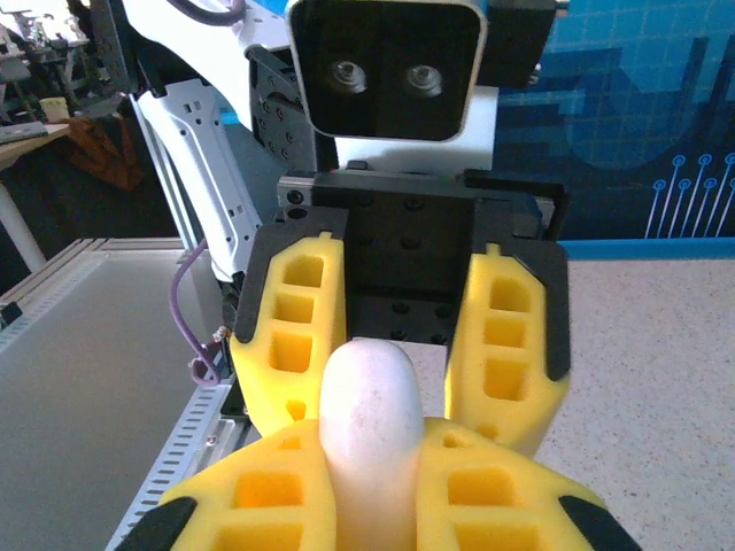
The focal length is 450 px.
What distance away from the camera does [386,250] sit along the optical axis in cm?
15.3

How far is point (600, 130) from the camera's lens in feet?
2.242

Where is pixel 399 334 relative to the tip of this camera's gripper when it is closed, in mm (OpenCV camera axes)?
(10, -14, 75)

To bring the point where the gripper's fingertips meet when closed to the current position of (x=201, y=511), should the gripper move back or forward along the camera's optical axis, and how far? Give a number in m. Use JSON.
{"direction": "back", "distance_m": 0.033}

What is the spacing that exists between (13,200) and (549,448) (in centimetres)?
218.1

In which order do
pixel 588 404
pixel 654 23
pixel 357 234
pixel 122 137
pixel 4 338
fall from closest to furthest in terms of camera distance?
pixel 357 234 < pixel 588 404 < pixel 654 23 < pixel 4 338 < pixel 122 137

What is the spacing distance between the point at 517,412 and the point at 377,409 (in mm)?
41

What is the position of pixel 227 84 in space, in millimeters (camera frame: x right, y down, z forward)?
(-93, -129, 293)

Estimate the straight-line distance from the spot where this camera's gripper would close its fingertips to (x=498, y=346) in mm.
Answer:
40

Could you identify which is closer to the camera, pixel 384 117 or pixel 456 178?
pixel 384 117

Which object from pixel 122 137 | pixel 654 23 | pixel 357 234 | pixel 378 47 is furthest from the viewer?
pixel 122 137

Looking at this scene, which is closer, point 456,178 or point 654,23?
point 456,178

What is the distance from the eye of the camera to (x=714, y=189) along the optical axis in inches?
27.99

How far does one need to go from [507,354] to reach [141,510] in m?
0.453

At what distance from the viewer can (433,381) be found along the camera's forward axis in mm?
531

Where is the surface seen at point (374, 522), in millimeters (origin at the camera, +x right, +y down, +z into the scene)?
(1, 40, 73)

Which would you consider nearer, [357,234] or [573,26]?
[357,234]

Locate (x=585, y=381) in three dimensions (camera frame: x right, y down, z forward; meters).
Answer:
(0.247, 0.116, 0.511)

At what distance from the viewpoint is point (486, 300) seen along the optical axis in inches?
4.66

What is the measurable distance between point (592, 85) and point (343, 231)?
26.51 inches

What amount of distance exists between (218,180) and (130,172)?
6.493 feet

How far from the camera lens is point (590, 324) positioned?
0.589m

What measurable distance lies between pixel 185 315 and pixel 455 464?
2.253 feet

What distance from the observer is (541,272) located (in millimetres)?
122

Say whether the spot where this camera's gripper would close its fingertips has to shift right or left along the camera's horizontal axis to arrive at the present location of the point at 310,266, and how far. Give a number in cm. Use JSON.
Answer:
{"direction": "left", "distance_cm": 1.8}

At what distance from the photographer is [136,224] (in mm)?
2301

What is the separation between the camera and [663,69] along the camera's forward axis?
627 millimetres
